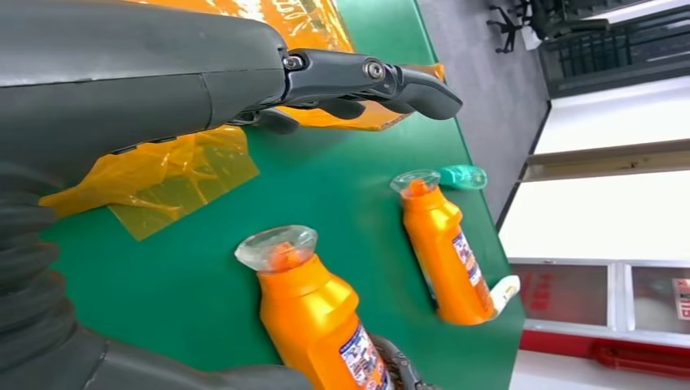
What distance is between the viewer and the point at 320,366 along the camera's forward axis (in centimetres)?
27.6

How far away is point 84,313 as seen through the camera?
210 millimetres

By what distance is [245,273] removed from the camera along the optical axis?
0.300 m

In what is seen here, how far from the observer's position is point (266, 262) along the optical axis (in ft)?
0.893

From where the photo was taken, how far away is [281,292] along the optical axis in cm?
27.6

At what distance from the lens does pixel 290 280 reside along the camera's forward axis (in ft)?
0.905
